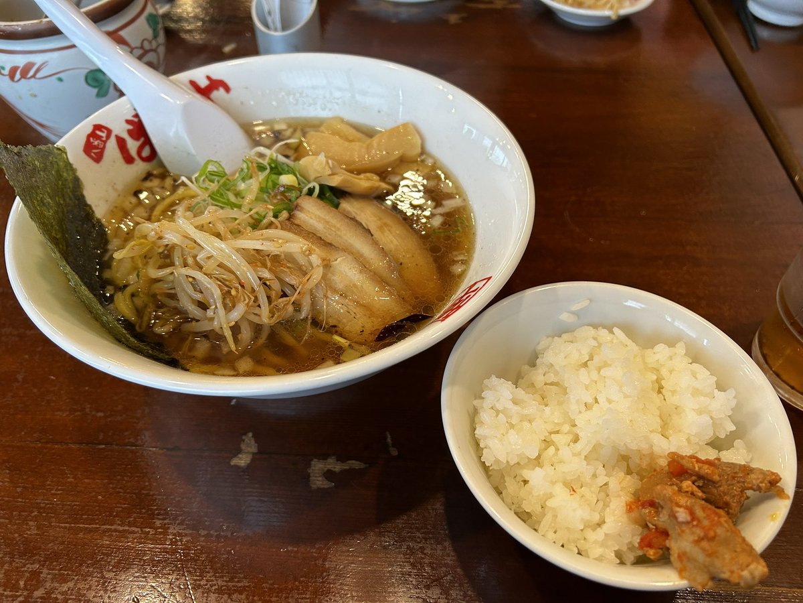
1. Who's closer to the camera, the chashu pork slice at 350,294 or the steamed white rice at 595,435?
The steamed white rice.
